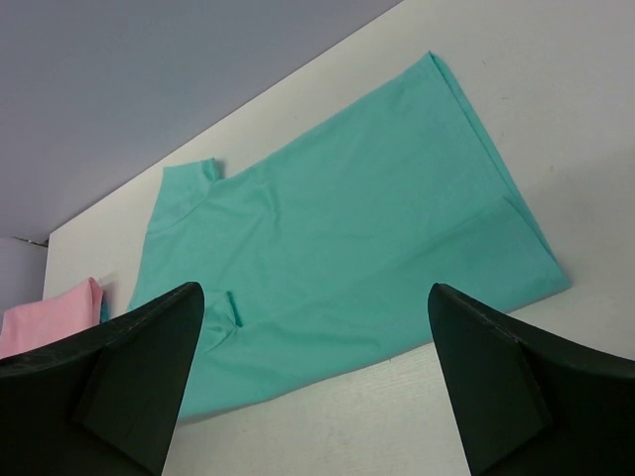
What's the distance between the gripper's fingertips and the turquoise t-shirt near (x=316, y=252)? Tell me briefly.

Roughly 35.2 centimeters.

